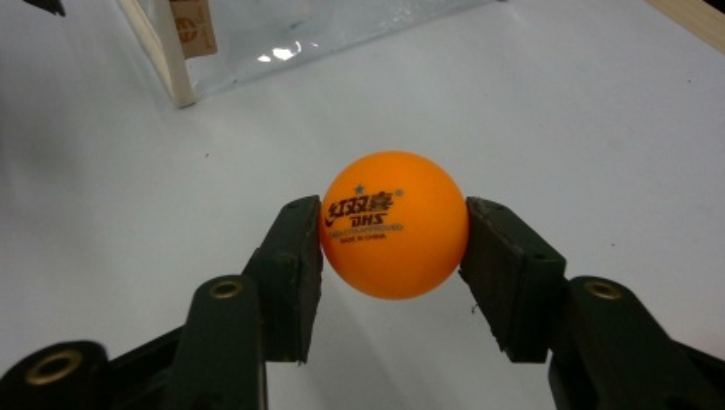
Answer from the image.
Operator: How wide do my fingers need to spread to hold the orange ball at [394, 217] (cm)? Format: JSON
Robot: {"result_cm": 3.1}
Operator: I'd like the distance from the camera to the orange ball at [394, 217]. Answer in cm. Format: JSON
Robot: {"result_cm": 6.9}
